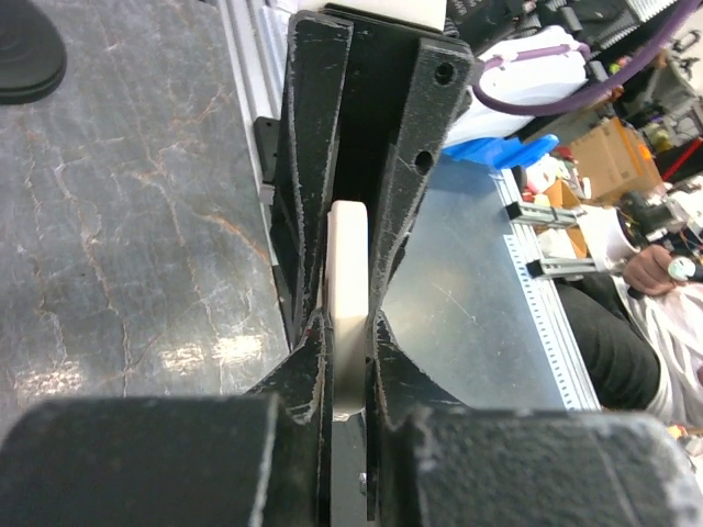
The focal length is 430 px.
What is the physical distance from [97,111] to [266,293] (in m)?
0.21

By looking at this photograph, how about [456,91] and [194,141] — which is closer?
[456,91]

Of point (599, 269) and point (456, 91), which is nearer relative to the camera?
point (456, 91)

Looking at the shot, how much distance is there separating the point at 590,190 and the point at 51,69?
134.77 inches

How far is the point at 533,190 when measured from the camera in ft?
7.53

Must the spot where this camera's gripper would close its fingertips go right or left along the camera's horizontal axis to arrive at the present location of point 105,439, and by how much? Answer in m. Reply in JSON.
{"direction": "left", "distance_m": 0.018}

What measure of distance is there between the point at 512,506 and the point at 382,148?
0.16 m

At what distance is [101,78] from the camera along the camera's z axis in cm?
38.1

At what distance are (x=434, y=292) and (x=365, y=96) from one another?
1.387 feet

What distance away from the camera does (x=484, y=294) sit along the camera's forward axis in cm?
64.1

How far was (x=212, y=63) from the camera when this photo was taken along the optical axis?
0.47 meters

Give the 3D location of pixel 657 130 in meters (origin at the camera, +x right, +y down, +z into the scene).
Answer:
(2.820, -1.272, 4.008)

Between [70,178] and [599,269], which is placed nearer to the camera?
[70,178]

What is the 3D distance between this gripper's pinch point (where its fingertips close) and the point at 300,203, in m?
0.05

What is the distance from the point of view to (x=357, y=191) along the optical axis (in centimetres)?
18.6

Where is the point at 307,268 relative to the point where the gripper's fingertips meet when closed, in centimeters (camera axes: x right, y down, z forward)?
(-1.7, -1.7, 1.1)

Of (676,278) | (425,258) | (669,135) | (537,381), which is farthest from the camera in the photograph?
(669,135)

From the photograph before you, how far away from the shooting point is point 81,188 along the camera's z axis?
33.6cm

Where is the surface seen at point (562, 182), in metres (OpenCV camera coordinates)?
(1.192, -0.479, 2.488)

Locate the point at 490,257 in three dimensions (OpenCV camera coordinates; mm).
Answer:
(212, -12, 689)

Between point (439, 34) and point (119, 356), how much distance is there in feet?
0.97

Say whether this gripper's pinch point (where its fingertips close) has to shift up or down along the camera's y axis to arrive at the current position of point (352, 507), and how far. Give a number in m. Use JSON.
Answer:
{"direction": "down", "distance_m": 0.198}

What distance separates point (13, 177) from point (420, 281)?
16.63 inches

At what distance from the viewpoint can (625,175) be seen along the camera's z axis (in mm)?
2971

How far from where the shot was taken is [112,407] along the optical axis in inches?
1.35

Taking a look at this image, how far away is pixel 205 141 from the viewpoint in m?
0.43

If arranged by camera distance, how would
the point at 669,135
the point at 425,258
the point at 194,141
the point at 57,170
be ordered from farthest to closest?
1. the point at 669,135
2. the point at 425,258
3. the point at 194,141
4. the point at 57,170
